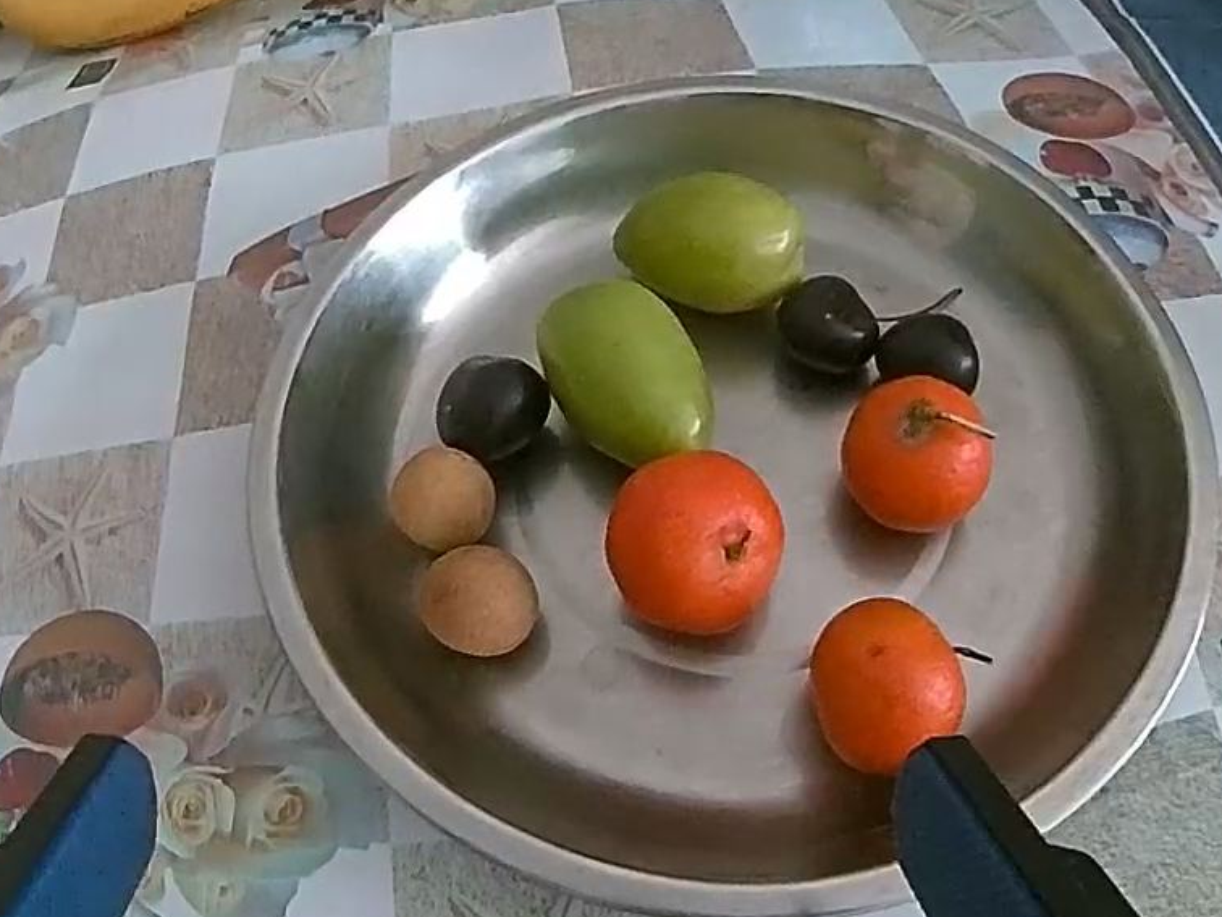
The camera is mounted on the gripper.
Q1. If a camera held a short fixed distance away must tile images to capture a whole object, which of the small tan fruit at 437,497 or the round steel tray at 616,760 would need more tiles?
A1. the round steel tray

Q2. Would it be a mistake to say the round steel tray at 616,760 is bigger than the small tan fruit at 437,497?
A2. no

